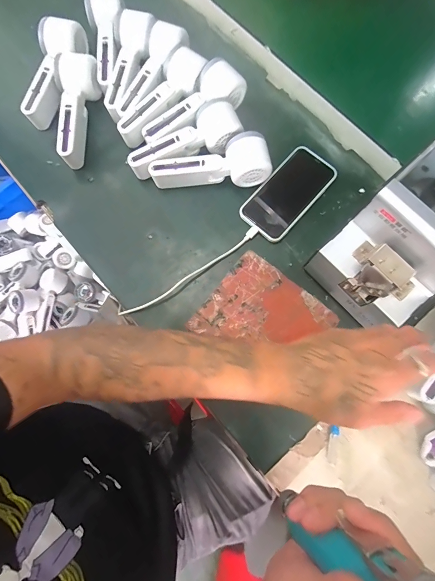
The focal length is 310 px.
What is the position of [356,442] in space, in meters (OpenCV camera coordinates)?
(0.173, 0.189, 0.389)

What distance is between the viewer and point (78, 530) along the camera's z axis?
0.922 ft

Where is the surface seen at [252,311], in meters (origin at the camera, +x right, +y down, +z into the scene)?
(0.043, 0.026, 0.391)

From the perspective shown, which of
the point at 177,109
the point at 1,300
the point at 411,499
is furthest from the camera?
the point at 1,300

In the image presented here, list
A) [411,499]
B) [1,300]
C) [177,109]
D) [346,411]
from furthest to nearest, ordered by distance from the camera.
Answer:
[1,300] → [177,109] → [411,499] → [346,411]

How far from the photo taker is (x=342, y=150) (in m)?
0.470

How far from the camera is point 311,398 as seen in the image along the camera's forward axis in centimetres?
27.9

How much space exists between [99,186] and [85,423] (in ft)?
1.177

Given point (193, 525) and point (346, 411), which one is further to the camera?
point (193, 525)

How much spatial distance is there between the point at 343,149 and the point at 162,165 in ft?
0.887

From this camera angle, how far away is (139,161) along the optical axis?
17.27 inches

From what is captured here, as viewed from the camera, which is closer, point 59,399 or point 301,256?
point 59,399

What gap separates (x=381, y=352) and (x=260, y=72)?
46.9 centimetres

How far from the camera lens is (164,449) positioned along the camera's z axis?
51.8 centimetres

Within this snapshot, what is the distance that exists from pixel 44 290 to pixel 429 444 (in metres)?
0.874

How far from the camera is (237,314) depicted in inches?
15.37

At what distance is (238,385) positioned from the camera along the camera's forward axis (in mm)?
287

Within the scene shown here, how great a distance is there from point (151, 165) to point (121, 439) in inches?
16.20

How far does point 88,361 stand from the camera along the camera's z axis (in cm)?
29.4

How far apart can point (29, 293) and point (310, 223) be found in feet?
2.382

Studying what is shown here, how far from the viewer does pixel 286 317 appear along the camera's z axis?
1.271ft

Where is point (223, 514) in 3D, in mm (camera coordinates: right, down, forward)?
(9, 360, 505)

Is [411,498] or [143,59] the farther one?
[143,59]
